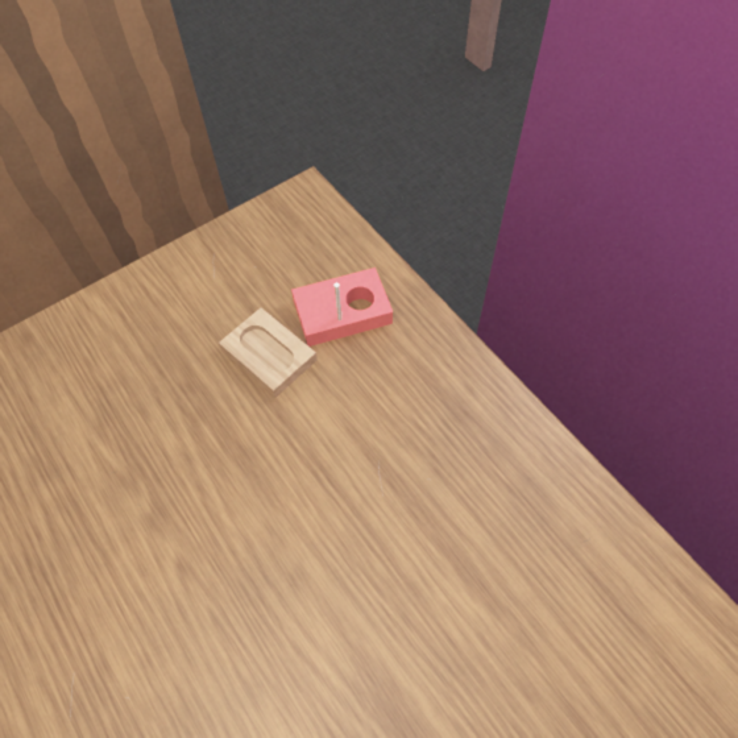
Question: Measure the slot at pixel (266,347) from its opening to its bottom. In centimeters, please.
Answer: About 0.7 centimeters

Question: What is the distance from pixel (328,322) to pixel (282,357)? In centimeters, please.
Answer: About 5.2 centimeters

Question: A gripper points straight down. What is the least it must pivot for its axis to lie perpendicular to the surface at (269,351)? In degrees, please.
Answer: About 0°

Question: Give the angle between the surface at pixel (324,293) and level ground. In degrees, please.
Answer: About 0°

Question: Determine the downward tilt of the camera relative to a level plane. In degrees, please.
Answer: About 61°

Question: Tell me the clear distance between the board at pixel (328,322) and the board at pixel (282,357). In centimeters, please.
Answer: About 0.4 centimeters

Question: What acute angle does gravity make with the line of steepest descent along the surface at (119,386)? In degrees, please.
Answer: About 90°

